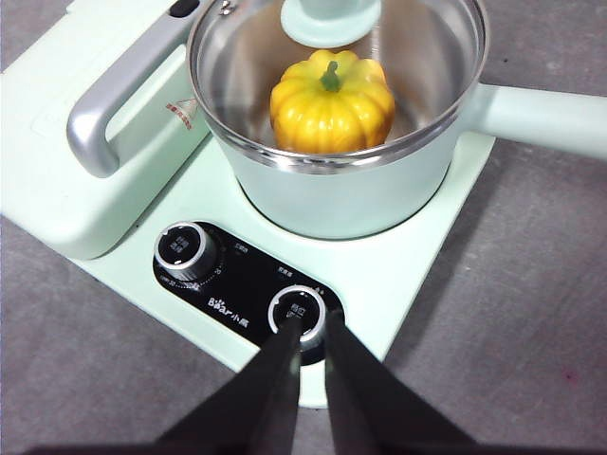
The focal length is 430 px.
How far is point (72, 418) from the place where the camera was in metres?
0.297

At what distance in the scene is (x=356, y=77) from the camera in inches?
10.39

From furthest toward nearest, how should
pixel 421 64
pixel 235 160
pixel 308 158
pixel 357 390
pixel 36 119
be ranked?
pixel 36 119 > pixel 421 64 > pixel 235 160 > pixel 308 158 > pixel 357 390

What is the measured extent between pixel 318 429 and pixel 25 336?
23.4cm

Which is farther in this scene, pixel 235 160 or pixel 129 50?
pixel 129 50

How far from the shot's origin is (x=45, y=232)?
0.269 metres

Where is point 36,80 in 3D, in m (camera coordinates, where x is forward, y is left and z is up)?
(0.325, 0.208, 0.111)

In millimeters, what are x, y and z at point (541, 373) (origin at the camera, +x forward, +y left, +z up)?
(276, -148, -95)

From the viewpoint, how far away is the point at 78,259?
0.285 m

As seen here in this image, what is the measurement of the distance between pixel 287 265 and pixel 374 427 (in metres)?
0.201

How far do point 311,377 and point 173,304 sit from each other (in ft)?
0.319

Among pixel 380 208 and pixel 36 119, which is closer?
pixel 380 208

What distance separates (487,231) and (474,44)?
0.153 metres

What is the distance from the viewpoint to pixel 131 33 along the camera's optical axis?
33.5 cm

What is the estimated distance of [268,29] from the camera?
276mm

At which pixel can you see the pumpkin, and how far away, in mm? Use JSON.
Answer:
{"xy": [333, 99], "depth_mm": 257}

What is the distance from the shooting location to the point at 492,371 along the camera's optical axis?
0.280 meters

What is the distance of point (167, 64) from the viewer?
0.979 feet
